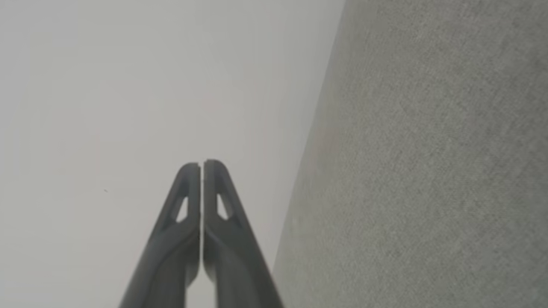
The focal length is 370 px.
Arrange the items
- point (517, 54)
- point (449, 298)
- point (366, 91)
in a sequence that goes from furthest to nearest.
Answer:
point (366, 91), point (449, 298), point (517, 54)

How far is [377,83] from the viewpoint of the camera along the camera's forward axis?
0.288 meters

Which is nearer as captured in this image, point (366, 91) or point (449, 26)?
point (449, 26)

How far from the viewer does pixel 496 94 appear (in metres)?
0.182

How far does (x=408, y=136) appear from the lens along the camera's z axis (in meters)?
0.249

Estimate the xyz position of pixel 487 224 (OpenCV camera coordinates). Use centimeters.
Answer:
(9.3, 3.0, 19.1)

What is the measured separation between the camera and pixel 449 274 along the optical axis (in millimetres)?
217

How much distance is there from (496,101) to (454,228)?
0.068 m

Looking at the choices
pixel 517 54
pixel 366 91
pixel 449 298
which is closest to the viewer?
pixel 517 54

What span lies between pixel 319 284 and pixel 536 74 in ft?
0.978

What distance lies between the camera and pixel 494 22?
7.11 inches

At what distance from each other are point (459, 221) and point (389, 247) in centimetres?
7.1

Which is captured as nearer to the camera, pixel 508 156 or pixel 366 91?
pixel 508 156

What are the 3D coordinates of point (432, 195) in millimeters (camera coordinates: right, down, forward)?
(84, 22, 227)

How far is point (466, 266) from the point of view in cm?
20.5

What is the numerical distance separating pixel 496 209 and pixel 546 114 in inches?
1.86

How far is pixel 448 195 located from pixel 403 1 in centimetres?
12.7

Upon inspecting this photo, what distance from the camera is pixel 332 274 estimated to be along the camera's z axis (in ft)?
1.211

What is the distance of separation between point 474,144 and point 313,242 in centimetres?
25.6

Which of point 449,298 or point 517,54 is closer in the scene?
point 517,54

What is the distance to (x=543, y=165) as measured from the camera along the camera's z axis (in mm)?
163

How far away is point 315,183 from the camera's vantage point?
42.9cm

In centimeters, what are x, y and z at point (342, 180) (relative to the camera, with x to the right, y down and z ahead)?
(5.7, 2.2, 34.7)
